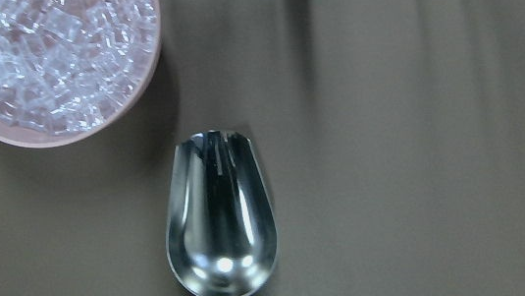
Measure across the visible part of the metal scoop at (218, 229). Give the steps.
True size ≈ 9.6 cm
Edges: (167, 229), (275, 229)
Apparent size = 275 - 167 = 108 px
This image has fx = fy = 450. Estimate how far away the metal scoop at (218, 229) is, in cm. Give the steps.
Depth = focal length · true size / apparent size = 450 · 9.6 / 108 = 40.0 cm
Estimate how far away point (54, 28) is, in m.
0.42
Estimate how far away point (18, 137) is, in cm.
38.5
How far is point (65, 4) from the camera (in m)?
0.43
